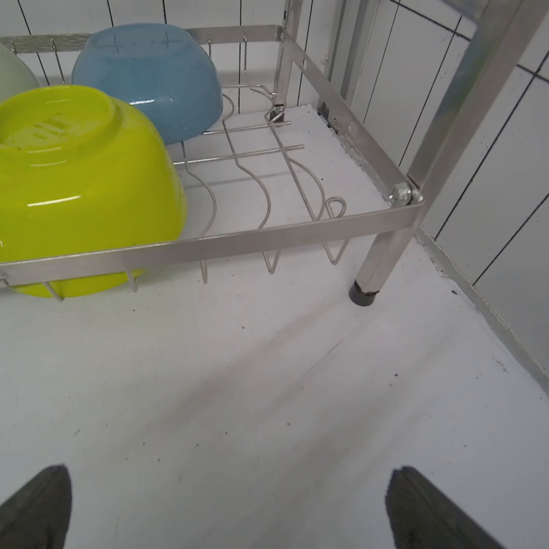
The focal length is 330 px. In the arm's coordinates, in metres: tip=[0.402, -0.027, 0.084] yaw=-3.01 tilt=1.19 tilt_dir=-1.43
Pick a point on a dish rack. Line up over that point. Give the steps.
Dish rack: pixel (205, 247)
Spot straight below the gripper: (235, 527)
Error right in the image ≈ -0.013 m
Error up in the image ≈ 0.081 m
Image right, in the arm's axes = (cos(yaw), sin(yaw)) = (cos(-3.01), sin(-3.01)) = (-0.991, -0.131)
Image up, in the arm's axes = (-sin(yaw), cos(yaw)) = (0.131, -0.991)
Move = error right × image right + error up × image up = -0.013 × (-0.991, -0.131) + 0.081 × (0.131, -0.991) = (0.023, -0.079) m
New position = tip + move = (0.402, -0.027) + (0.023, -0.079) = (0.425, -0.106) m
Length of the move = √(0.023² + (-0.079)²) = 0.082 m
Lined up already (within 0.02 m)? 0.082 ≥ 0.02, so no
